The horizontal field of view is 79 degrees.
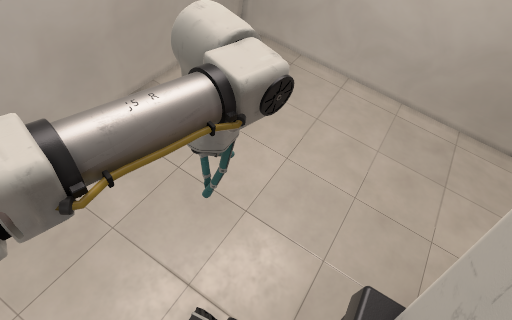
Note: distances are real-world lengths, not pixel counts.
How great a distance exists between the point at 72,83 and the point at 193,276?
1.02m

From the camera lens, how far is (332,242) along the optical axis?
1.40m

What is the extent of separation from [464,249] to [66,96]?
2.00 m

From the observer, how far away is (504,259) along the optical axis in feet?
0.32

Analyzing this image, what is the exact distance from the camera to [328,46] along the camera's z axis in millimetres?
2169

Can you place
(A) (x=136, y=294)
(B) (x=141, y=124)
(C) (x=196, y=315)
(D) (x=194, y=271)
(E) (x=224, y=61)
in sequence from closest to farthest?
(B) (x=141, y=124)
(E) (x=224, y=61)
(C) (x=196, y=315)
(A) (x=136, y=294)
(D) (x=194, y=271)

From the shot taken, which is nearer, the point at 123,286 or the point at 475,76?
the point at 123,286

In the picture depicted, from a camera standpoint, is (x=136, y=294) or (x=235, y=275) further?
(x=235, y=275)

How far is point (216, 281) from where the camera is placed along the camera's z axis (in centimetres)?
121.7

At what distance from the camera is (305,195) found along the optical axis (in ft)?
5.04

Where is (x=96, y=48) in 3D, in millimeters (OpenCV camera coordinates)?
(-733, -513, 1436)

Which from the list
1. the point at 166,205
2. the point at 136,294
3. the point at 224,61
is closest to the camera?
the point at 224,61

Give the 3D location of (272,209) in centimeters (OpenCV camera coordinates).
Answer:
(7.7, 23.1, 145.9)

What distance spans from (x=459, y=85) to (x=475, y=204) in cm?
71.7

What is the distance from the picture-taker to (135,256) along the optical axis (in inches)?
48.33

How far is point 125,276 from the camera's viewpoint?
3.859ft

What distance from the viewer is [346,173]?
1.67 meters

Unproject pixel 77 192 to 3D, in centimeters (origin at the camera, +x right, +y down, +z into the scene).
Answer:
(-11.8, 2.1, 20.6)

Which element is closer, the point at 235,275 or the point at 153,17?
the point at 235,275

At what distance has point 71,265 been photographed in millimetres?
1170

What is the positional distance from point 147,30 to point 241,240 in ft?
3.90

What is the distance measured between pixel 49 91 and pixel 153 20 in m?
0.64

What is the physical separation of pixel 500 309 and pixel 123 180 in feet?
4.93
